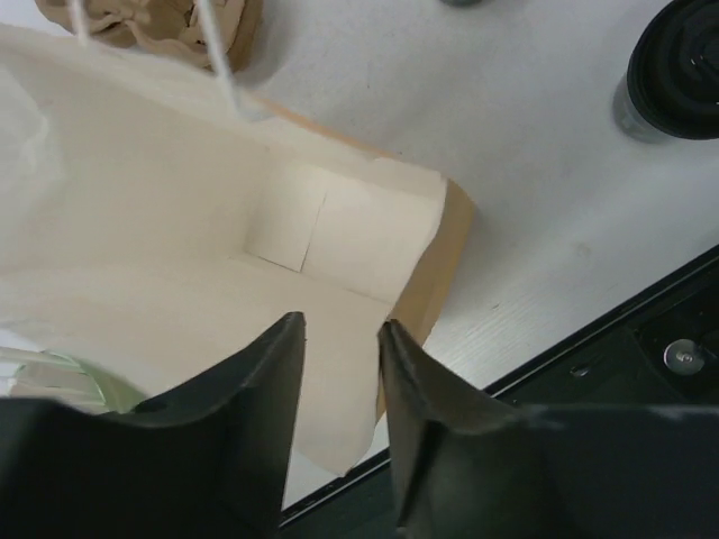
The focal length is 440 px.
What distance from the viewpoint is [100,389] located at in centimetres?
32.7

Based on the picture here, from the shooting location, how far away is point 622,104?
0.361 meters

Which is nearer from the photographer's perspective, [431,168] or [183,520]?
[183,520]

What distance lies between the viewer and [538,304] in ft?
1.286

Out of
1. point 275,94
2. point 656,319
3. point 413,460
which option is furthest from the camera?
point 275,94

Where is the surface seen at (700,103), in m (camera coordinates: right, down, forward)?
(0.201, -0.100, 0.256)

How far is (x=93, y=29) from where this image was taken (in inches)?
15.65

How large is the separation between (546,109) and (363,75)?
0.550ft

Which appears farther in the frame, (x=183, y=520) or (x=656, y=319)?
(x=656, y=319)

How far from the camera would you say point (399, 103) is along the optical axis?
408 mm

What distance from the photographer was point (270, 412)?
0.104m

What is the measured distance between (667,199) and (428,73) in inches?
9.03

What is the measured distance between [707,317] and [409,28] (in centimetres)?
35.3

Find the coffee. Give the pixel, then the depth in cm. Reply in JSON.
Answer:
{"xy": [674, 57], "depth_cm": 25.8}

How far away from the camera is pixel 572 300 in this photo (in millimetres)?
384

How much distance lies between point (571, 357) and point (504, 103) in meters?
0.231

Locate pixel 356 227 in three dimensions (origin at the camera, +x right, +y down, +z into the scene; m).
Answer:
(-0.001, -0.046, 0.429)

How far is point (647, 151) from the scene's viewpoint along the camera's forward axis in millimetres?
360
